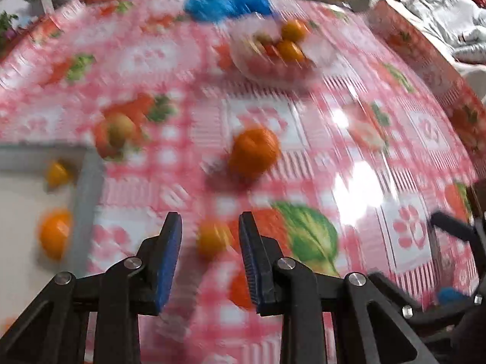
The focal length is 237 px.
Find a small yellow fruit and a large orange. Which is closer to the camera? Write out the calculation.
Small yellow fruit: at (213, 238), depth ≈ 14.1 cm
Large orange: at (254, 151), depth ≈ 16.6 cm
Depths: 14.1 < 16.6
Answer: small yellow fruit
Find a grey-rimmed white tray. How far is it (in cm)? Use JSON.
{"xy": [86, 199], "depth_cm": 14.7}
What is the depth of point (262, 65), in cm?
22.1
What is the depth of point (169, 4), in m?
0.420
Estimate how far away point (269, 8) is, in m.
0.380
